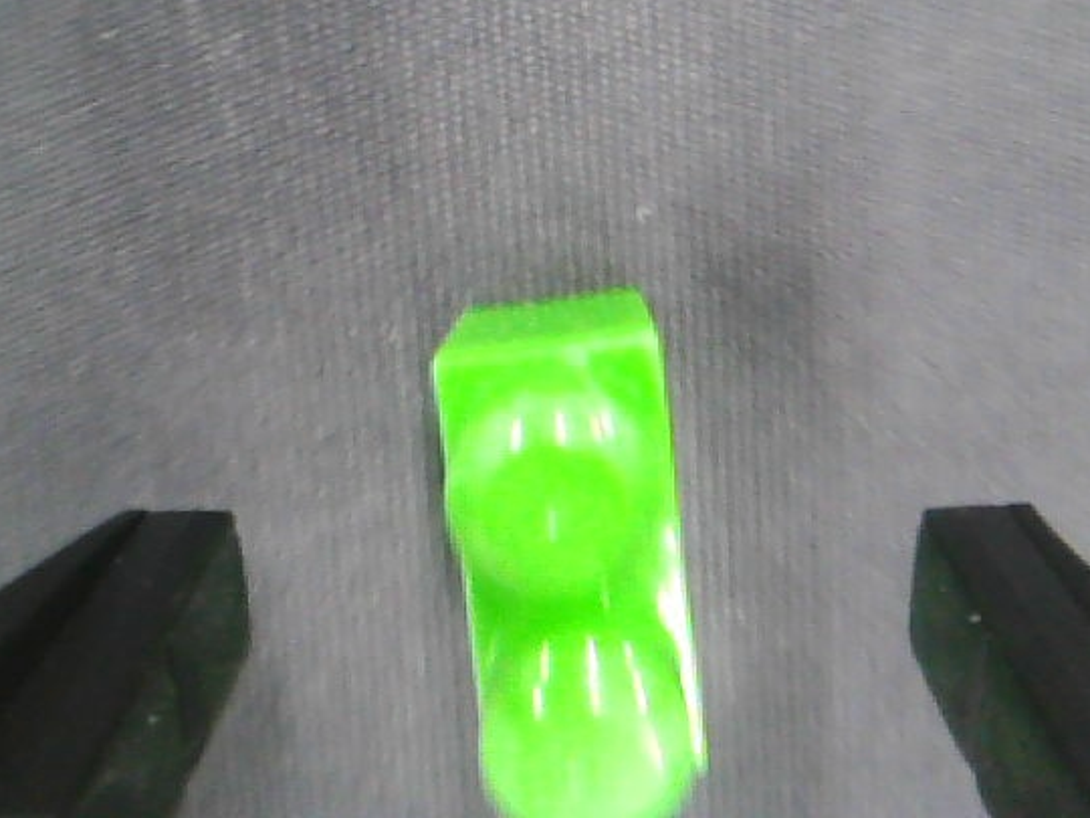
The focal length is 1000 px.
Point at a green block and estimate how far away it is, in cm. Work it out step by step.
Position in the image: (550, 388)
Opposite edges: (465, 573), (682, 549)
Size in pixels = √((682 − 465)² + (573 − 549)²) = 218 px
Actual size ≈ 2.9 cm
Distance = focal length × actual size ÷ size in pixels = 1000 × 2.9 ÷ 218 = 13.3 cm
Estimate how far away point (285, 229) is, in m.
0.156
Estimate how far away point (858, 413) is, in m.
0.160
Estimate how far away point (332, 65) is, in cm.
15.2
